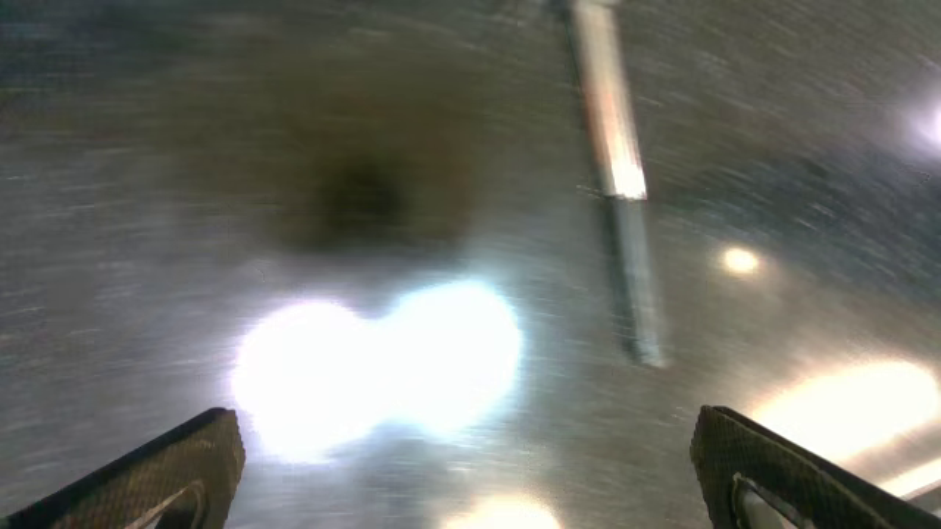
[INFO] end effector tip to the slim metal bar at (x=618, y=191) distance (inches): 5.7
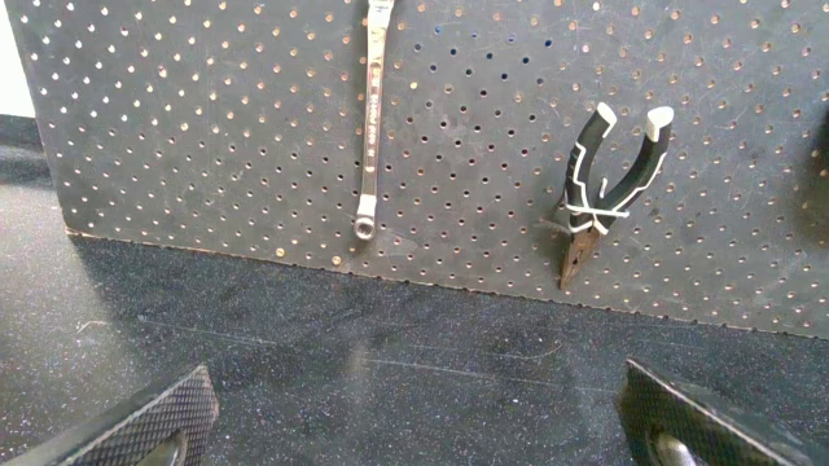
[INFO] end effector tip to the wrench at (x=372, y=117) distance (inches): 9.9
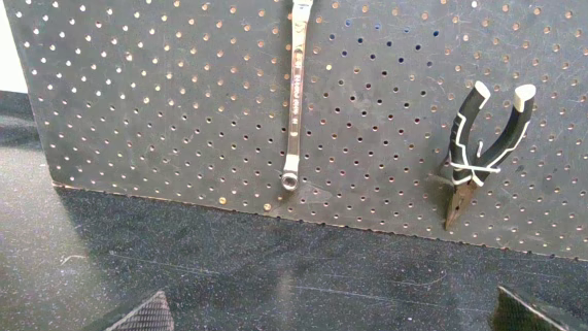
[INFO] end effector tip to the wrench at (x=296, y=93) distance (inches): 9.9
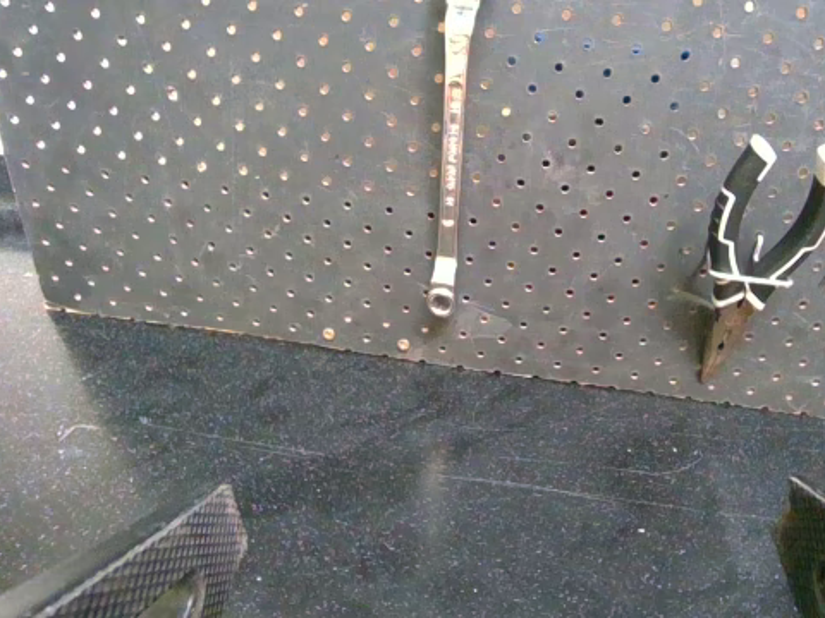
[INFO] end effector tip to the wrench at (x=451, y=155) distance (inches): 9.9
